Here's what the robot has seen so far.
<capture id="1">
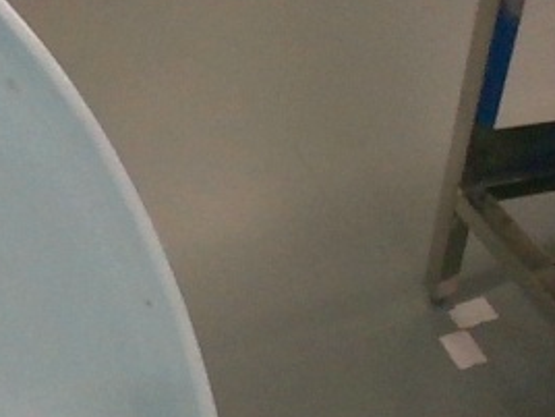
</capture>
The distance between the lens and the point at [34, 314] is ten centimetres.
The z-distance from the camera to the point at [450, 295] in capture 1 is one hundred forty-seven centimetres.
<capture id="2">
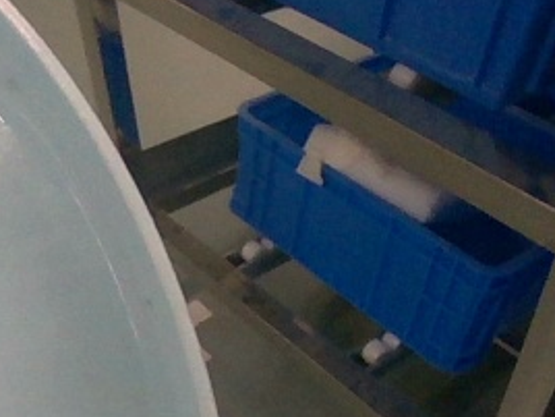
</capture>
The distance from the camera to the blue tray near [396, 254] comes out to one hundred one centimetres.
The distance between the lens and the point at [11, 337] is eleven centimetres.
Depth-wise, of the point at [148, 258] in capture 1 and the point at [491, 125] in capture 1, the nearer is the point at [148, 258] in capture 1.
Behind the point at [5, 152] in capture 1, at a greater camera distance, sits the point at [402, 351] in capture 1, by one hundred twenty-nine centimetres.
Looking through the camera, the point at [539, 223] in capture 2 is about sixty-four centimetres away.
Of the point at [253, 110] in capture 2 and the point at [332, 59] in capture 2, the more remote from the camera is the point at [253, 110] in capture 2.
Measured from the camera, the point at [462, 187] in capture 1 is one hundred twenty-five centimetres away.
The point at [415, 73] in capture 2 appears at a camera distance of seventy-six centimetres.
